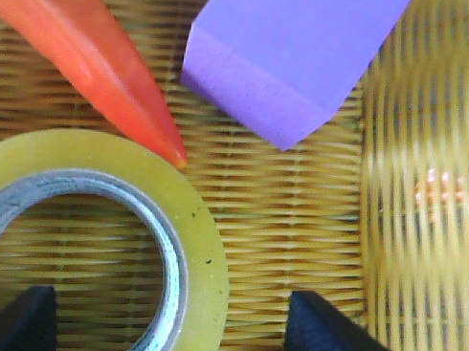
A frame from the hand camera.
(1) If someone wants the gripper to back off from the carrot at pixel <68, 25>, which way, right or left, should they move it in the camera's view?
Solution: Right.
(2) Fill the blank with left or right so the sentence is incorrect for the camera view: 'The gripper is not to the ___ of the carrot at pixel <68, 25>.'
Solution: Right.
